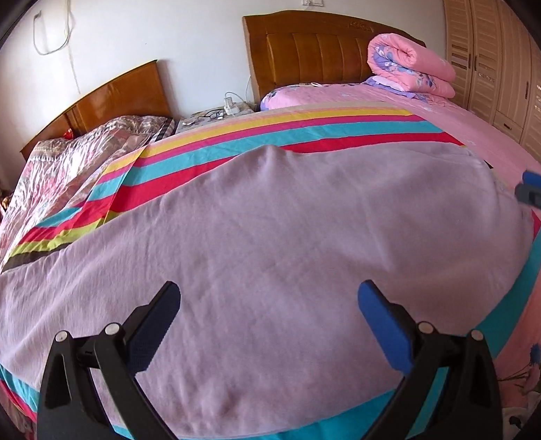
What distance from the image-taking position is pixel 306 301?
142 mm

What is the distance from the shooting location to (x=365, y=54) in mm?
1172

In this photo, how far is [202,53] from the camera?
1078 millimetres

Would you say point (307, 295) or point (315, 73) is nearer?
point (307, 295)

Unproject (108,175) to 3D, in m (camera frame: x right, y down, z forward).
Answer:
(-0.327, -0.092, 0.336)

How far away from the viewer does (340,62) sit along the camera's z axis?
1.190m

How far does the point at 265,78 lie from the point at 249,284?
56.97 inches

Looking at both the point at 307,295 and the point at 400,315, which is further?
the point at 307,295

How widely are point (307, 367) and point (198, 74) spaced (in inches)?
63.69

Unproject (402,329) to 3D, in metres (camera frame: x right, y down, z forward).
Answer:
(0.050, 0.041, 0.062)

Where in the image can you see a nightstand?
(215,118)

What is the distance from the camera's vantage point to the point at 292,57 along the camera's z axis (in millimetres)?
1124

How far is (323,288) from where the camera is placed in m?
0.147

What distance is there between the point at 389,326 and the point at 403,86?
1.542 m

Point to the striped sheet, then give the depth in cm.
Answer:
(306, 130), 34.0 cm

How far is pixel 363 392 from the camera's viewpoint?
0.290ft

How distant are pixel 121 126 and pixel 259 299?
4.573 ft

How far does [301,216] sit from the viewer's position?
0.194 metres

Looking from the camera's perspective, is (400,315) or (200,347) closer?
(400,315)
